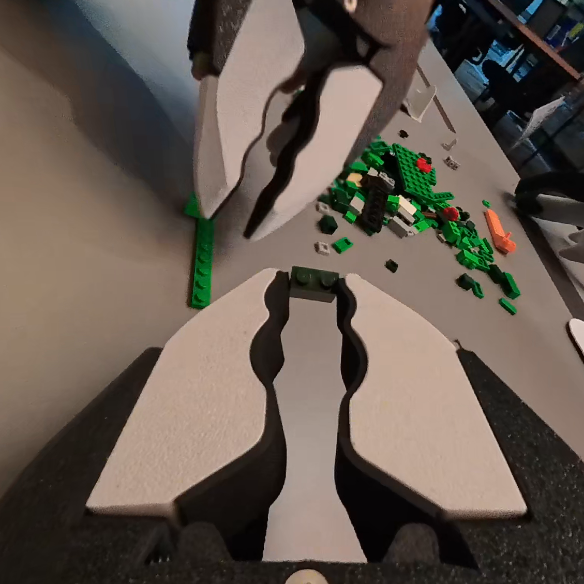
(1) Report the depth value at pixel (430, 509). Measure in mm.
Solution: 60 millimetres
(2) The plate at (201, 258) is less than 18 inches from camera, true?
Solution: yes
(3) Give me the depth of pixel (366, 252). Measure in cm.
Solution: 28.9 centimetres
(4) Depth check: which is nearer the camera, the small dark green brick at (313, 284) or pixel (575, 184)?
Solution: the small dark green brick at (313, 284)
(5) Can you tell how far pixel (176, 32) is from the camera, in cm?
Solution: 34.8 centimetres
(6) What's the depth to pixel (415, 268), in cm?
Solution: 30.8 centimetres
